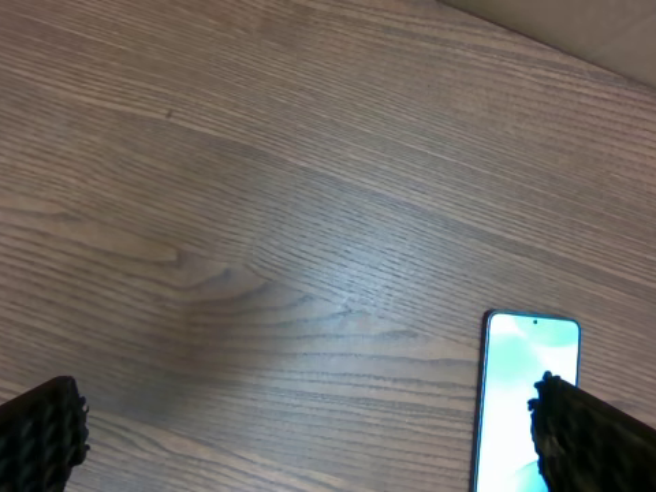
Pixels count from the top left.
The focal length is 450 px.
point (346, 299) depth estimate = 13.1in
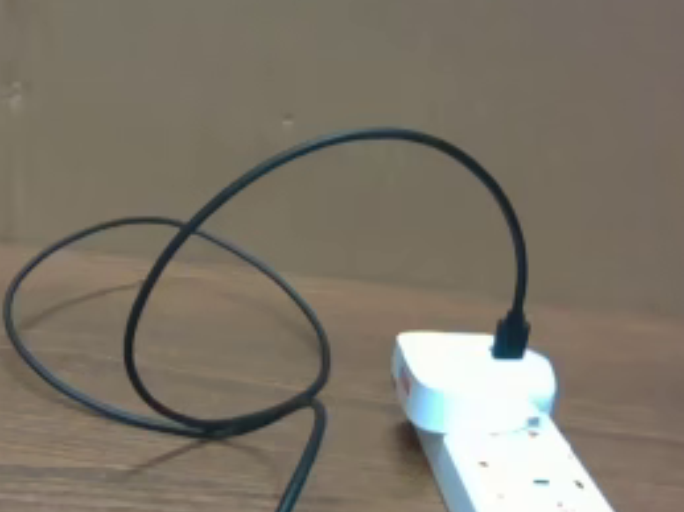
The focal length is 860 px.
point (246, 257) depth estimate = 24.4in
